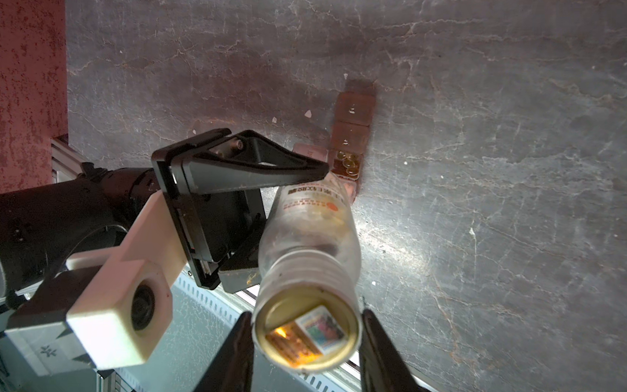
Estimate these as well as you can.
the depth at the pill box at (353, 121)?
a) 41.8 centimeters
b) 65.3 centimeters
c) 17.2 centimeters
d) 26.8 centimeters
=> d)
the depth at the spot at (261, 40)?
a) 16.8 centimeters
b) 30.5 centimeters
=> b)
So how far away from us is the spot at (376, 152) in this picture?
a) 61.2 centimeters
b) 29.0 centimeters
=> b)
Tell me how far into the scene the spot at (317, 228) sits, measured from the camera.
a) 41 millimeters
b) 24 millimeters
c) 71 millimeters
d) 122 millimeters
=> d)
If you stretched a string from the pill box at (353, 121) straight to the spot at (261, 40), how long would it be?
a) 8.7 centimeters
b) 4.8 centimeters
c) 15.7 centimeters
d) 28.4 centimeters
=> c)
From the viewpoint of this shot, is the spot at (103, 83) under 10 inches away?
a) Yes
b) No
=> b)
